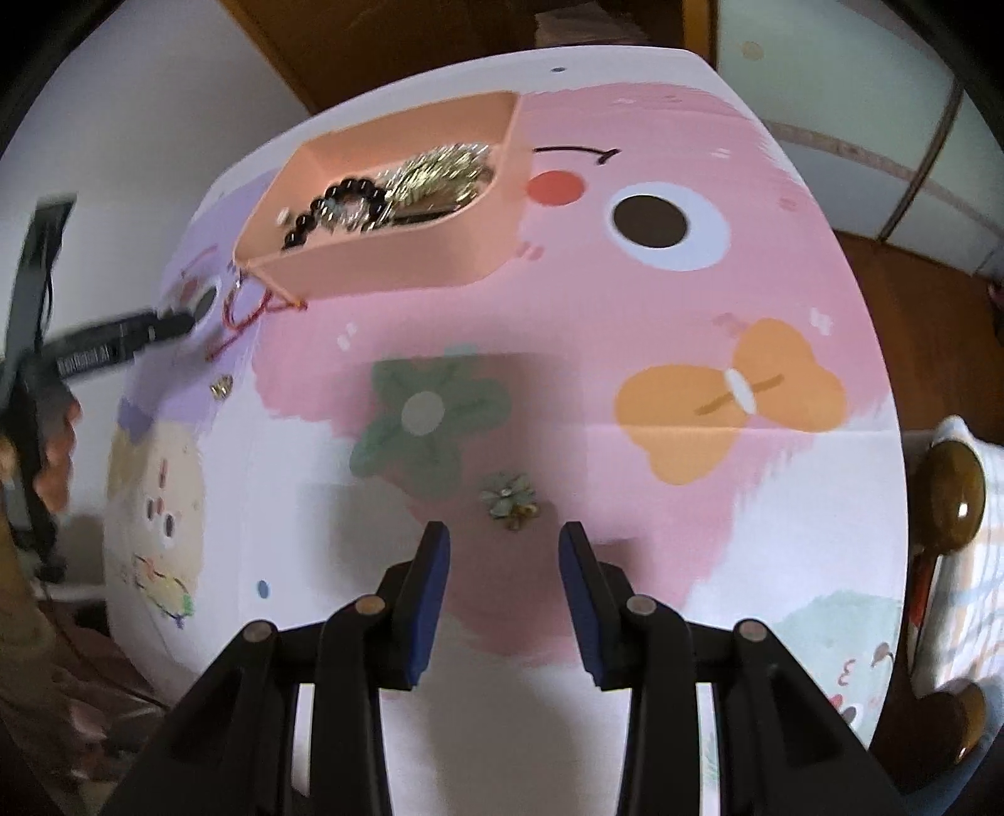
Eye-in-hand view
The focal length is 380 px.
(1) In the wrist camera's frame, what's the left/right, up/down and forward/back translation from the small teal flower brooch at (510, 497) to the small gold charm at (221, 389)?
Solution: left 199 mm, up 55 mm, forward 63 mm
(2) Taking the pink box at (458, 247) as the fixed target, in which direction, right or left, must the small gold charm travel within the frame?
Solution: right
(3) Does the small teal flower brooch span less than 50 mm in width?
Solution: yes
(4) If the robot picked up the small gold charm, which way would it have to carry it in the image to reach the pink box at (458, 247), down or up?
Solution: up
